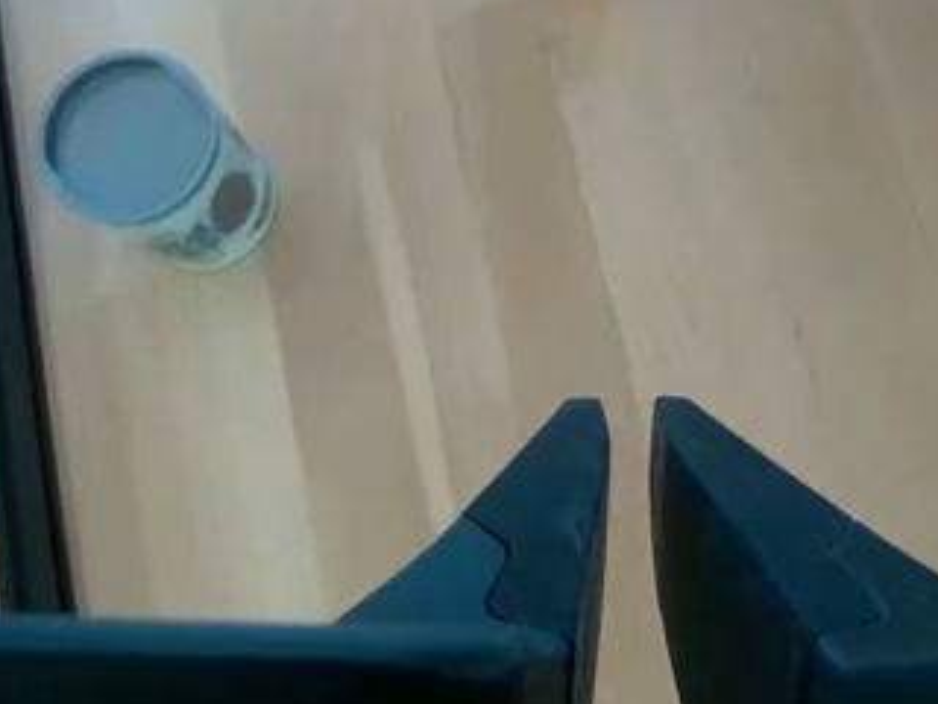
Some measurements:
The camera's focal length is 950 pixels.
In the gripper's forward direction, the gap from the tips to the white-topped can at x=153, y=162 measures 24 centimetres.
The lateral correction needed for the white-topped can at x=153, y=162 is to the left.
